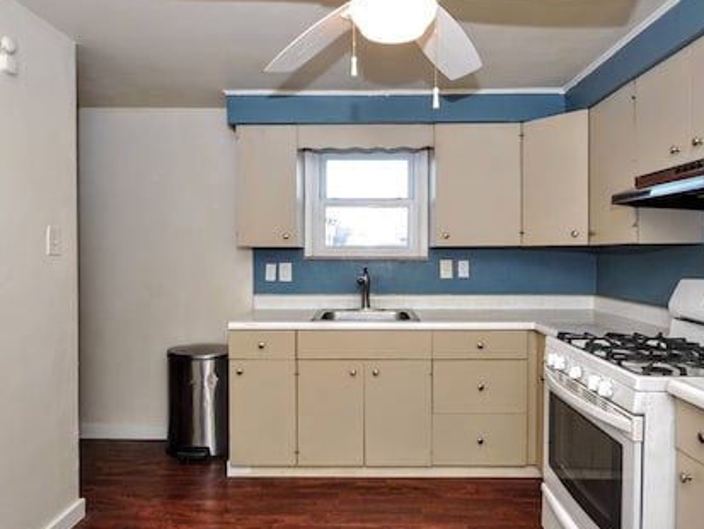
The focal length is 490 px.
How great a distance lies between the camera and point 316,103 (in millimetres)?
3068

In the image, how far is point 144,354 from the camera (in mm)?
3456

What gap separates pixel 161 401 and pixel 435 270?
6.91ft

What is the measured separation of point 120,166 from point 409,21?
2.79 m

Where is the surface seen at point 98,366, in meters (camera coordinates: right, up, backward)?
(-1.76, -0.70, -3.47)

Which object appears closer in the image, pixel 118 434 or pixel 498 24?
pixel 498 24

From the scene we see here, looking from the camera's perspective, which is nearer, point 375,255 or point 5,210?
point 5,210

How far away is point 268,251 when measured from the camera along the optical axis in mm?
3339

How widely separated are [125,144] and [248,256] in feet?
3.79

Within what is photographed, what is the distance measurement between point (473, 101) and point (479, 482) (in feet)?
7.39

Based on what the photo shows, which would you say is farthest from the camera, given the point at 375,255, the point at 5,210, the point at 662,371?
the point at 375,255

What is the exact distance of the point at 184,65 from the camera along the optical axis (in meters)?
2.65

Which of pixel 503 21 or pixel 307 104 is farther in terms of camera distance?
pixel 307 104

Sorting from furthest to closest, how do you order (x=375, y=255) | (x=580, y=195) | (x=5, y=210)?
(x=375, y=255) > (x=580, y=195) > (x=5, y=210)

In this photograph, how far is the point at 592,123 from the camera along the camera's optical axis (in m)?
2.59

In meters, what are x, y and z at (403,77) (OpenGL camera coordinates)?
(0.30, 1.07, -2.78)

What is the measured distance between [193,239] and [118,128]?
3.03 ft

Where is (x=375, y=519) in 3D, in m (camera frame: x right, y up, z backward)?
(0.12, -1.22, -2.35)

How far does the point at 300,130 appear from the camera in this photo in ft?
10.0

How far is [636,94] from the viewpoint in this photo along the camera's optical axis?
7.10 feet

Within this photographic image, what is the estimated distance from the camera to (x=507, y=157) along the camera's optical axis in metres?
2.97

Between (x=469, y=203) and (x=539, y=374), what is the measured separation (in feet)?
3.54

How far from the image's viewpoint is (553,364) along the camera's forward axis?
2065 millimetres
